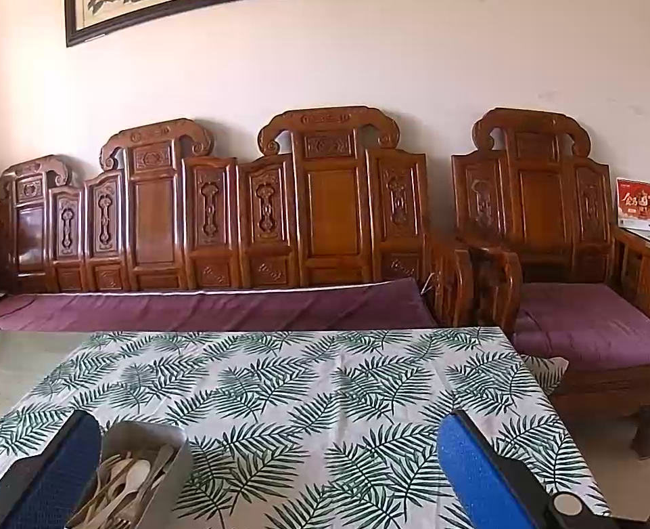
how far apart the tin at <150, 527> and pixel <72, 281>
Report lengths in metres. 1.56 metres
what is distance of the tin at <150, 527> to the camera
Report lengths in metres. 0.35 metres
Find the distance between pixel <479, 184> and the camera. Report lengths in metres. 1.45 metres
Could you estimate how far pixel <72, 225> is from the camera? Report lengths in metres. 1.59 metres
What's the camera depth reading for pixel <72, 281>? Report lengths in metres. 1.60 metres
